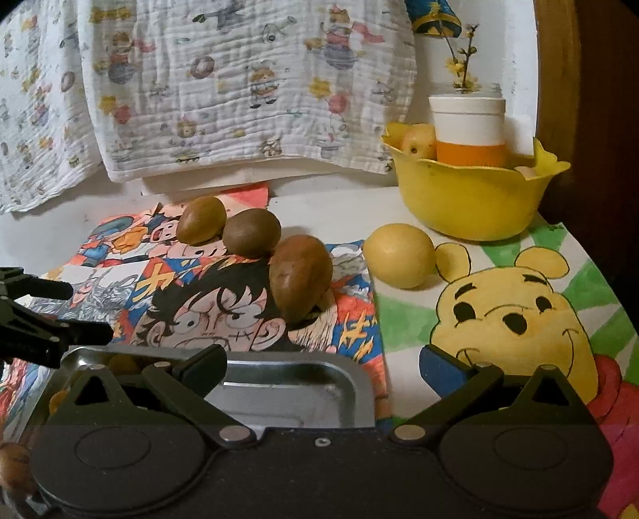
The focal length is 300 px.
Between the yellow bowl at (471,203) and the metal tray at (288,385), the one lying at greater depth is the yellow bowl.
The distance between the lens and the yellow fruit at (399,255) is 9.2 in.
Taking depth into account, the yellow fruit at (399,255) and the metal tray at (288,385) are 5.1 in apart.
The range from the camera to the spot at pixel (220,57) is 11.6 in.
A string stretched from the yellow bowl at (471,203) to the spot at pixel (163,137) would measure 15.7 in.
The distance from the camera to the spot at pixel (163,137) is 13.7 in.
